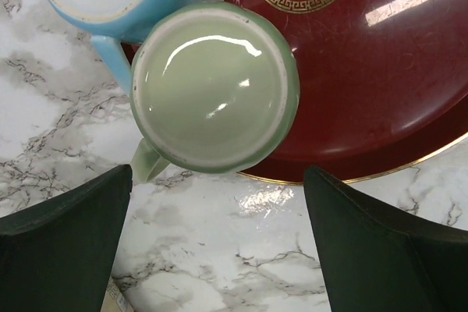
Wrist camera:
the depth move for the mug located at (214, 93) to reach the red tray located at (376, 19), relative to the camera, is farther
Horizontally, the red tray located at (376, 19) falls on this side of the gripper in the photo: right
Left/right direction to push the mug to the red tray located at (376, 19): right.
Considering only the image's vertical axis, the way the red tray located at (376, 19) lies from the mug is up.
